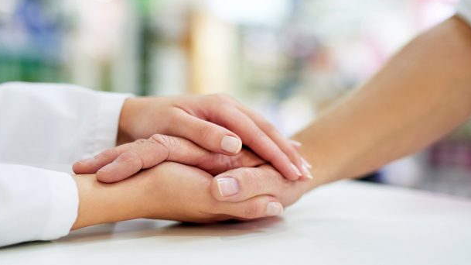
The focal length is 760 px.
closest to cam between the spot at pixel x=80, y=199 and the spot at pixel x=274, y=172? Going with the spot at pixel x=80, y=199.
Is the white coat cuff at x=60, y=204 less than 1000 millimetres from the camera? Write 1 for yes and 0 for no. 1
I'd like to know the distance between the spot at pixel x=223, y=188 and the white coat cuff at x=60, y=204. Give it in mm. Straight line: 151 millimetres.
